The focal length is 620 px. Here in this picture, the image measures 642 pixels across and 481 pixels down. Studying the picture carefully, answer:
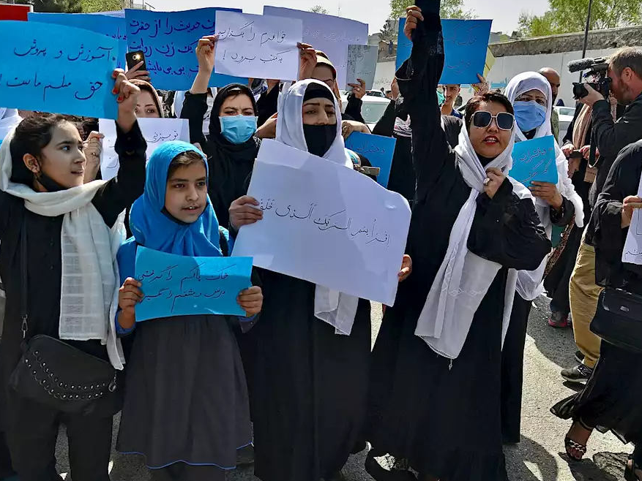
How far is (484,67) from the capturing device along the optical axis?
4.11 m

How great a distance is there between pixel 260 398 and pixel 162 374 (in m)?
0.60

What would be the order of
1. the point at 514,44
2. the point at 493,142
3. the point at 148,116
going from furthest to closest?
the point at 514,44
the point at 148,116
the point at 493,142

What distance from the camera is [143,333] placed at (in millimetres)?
2155

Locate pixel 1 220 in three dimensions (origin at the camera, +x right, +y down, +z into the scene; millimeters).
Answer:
(-1078, -68, 2057)

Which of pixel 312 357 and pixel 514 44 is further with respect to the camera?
pixel 514 44

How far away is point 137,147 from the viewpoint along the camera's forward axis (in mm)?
2042

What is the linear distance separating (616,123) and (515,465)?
2.16 metres

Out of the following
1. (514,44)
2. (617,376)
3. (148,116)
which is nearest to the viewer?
(617,376)

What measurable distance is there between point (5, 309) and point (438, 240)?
1.65 metres

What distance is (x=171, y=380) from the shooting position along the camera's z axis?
210 centimetres

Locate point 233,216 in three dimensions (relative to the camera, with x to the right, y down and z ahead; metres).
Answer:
(-0.32, -0.09, 2.27)

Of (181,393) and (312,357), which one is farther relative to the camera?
(312,357)

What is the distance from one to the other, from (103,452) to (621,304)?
223 cm

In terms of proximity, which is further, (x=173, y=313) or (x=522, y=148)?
(x=522, y=148)

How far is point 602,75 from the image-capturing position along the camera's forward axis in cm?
415

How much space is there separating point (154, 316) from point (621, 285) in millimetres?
2089

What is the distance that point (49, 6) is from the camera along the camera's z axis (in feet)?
123

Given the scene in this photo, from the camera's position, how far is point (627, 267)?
9.30 ft

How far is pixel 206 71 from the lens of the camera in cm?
305

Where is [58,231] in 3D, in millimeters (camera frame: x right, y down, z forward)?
(-887, -31, 2073)

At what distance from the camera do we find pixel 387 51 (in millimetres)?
39727

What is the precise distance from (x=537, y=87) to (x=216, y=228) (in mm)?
2076
